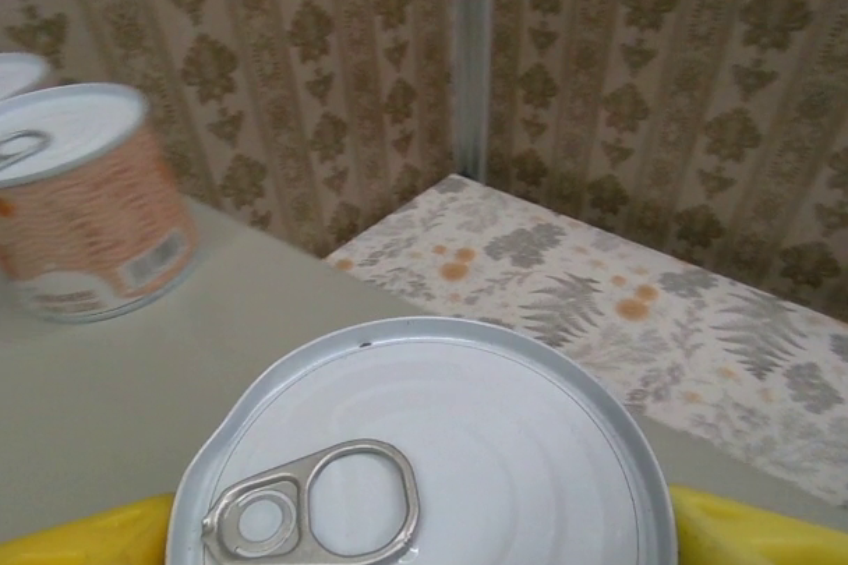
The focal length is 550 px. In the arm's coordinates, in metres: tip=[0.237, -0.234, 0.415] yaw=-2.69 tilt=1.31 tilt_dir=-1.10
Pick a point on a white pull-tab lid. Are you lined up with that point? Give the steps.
White pull-tab lid: pixel (423, 490)
Spot straight below the gripper: (416, 515)
Offset right in the image ≈ 0.002 m
Offset up in the image ≈ -0.004 m
Image right, in the arm's axes = (cos(yaw), sin(yaw)) = (cos(-2.69), sin(-2.69)) = (-0.900, -0.436)
Image up, in the arm's axes = (-sin(yaw), cos(yaw)) = (0.436, -0.900)
Move = offset right × image right + offset up × image up = 0.002 × (-0.900, -0.436) + (-0.004) × (0.436, -0.900) = (-0.004, 0.003) m
Target = tip + move = (0.237, -0.234) + (-0.004, 0.003) = (0.233, -0.231) m
Distance to move = √((-0.004)² + 0.003²) = 0.005 m
Lined up (within 0.02 m)? 0.005 < 0.02, so yes
